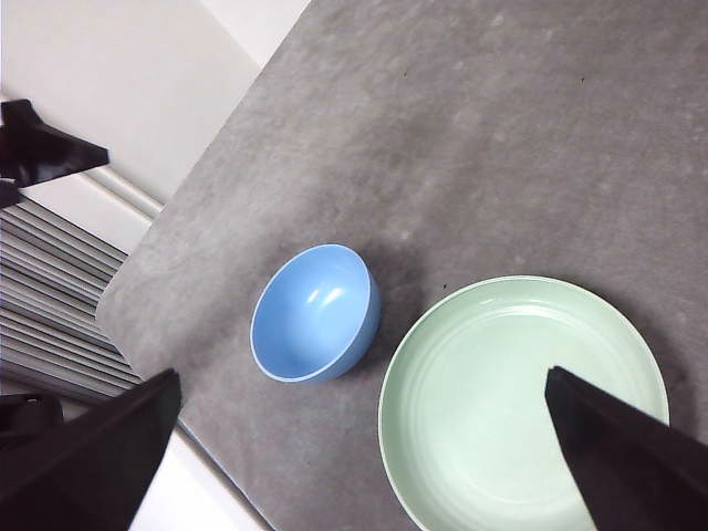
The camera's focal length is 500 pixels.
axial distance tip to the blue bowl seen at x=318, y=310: 35.6 centimeters
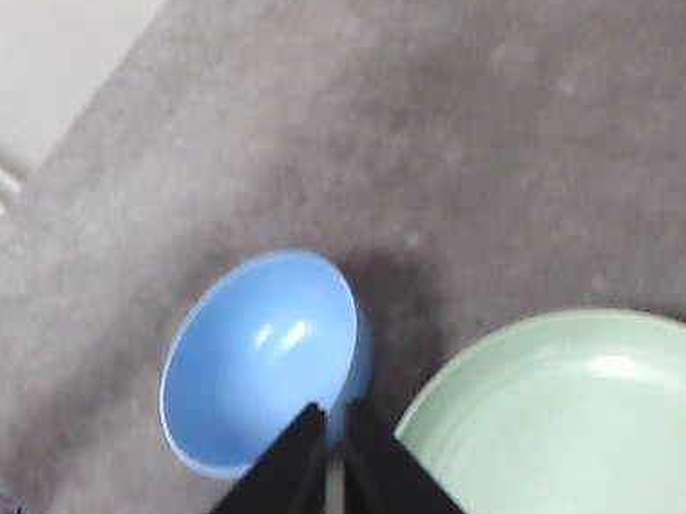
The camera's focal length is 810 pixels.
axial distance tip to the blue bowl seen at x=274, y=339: 35.6 centimeters
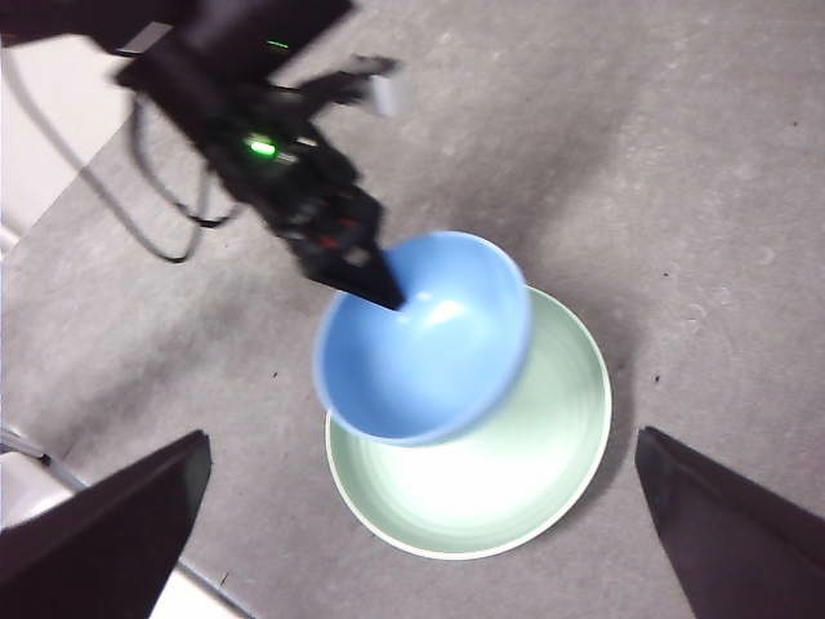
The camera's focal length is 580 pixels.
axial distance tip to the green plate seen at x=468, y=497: 20.9 centimeters
